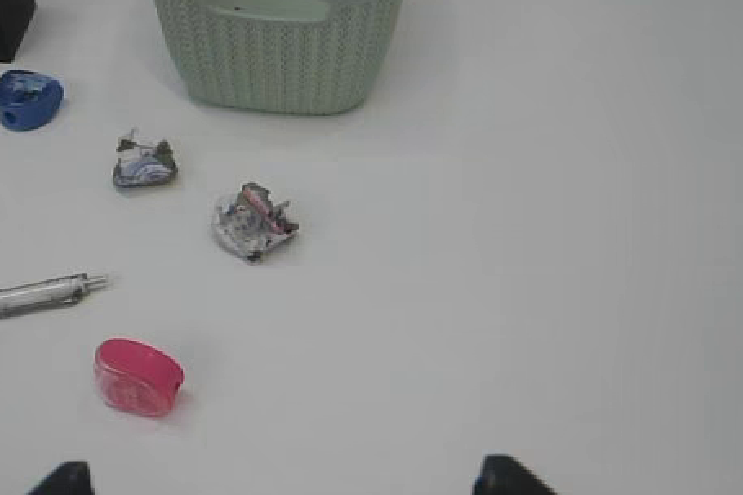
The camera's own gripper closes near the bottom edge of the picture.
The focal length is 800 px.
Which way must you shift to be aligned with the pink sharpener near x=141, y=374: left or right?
left
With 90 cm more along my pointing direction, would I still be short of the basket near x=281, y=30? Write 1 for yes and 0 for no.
0
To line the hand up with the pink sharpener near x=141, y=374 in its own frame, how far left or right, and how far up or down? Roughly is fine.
left 2 in, down 4 in
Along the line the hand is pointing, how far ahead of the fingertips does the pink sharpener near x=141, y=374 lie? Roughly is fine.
8 in
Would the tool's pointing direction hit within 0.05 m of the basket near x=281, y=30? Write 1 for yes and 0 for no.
1
